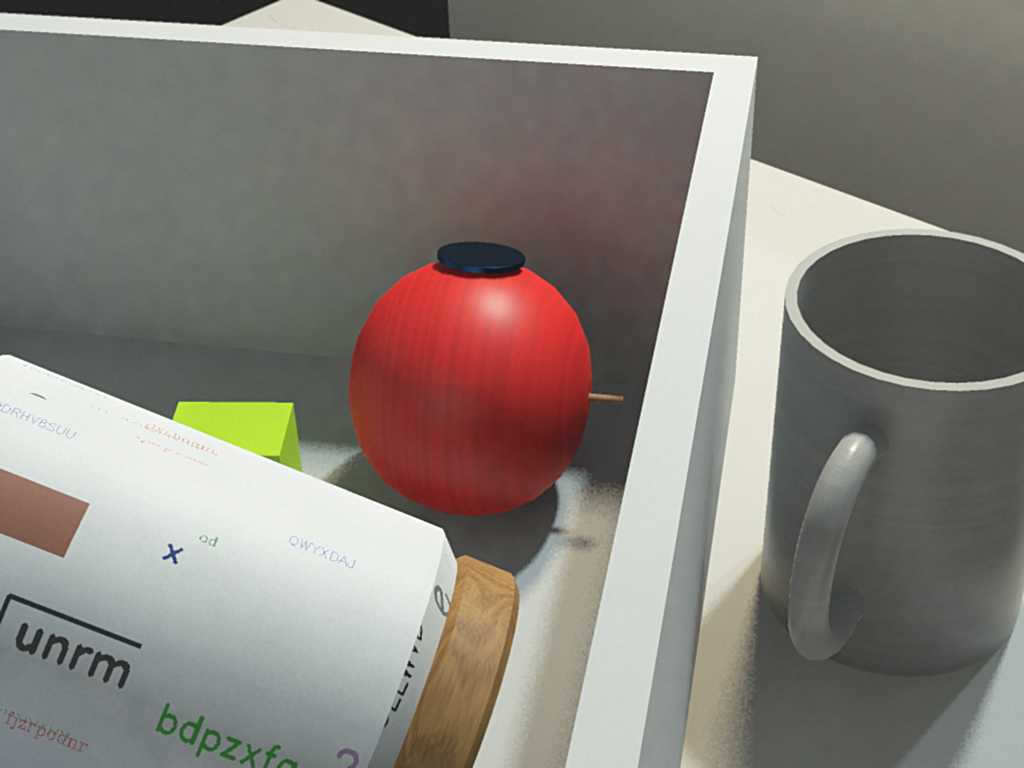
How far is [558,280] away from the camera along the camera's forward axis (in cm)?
52.6

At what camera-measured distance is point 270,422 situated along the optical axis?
1.602 feet

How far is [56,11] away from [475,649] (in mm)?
2498

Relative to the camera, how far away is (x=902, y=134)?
767 mm

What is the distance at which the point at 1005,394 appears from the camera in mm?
384

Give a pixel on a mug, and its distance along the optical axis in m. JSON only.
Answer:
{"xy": [912, 445], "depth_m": 0.393}

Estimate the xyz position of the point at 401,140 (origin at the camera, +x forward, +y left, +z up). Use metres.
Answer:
(0.506, 0.035, 0.077)

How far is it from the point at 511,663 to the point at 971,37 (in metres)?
0.41

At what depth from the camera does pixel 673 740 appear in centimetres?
37.0

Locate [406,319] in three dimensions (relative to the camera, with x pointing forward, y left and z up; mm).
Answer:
(454, 30, 18)

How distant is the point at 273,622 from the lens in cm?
31.2

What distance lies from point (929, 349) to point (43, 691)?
267mm

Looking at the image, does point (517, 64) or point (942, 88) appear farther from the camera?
point (942, 88)

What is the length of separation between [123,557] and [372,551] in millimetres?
50

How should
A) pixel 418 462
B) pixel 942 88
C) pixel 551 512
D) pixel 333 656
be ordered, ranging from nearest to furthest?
pixel 333 656 < pixel 418 462 < pixel 551 512 < pixel 942 88

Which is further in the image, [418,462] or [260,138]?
[260,138]

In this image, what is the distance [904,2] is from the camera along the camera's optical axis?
2.404ft

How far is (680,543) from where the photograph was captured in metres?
0.33
